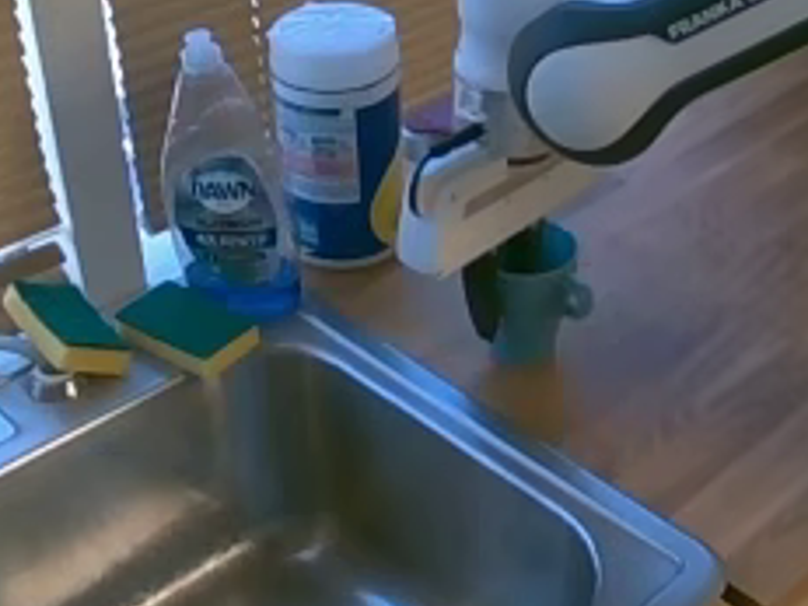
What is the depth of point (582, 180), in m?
1.046
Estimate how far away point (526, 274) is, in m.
1.051
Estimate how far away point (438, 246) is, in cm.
93.4
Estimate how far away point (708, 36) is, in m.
0.763
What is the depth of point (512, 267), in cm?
105.5
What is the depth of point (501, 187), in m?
0.971
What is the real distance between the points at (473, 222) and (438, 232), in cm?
3.6
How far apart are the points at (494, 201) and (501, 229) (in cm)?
2.9
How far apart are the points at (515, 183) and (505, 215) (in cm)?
2.3
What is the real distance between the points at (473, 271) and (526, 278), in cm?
5.6
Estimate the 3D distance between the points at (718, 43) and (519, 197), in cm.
26.1
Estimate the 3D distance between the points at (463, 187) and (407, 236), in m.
0.052
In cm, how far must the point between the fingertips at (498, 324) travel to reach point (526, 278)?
4.4
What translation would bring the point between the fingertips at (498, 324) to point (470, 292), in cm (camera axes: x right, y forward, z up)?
-2.2, -3.6, 2.7
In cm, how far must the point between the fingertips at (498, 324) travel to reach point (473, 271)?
7.2
